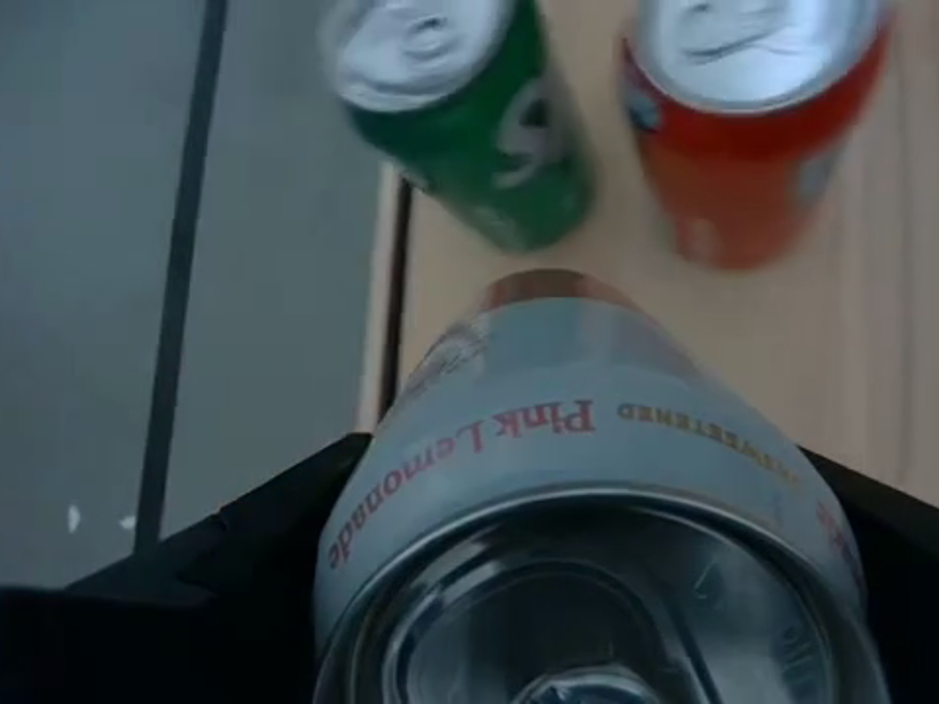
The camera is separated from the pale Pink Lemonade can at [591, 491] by 56 mm.
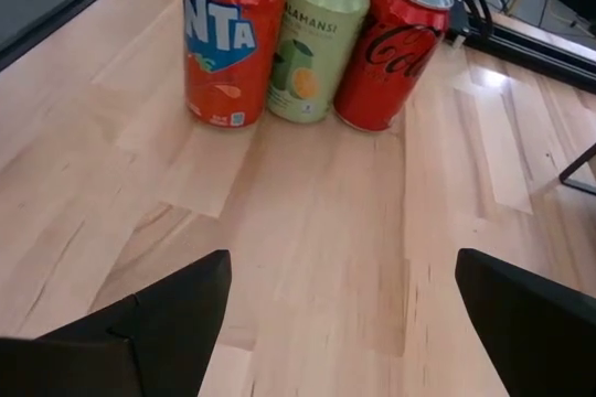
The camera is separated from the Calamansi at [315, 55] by 269 mm.
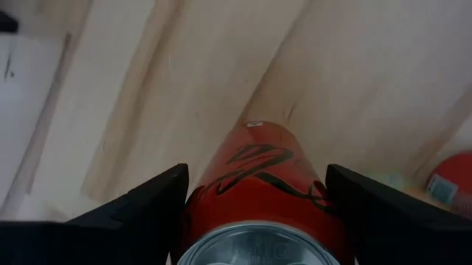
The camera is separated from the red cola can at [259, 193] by 75 mm.
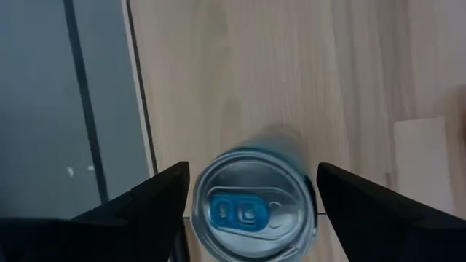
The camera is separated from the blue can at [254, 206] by 89 mm.
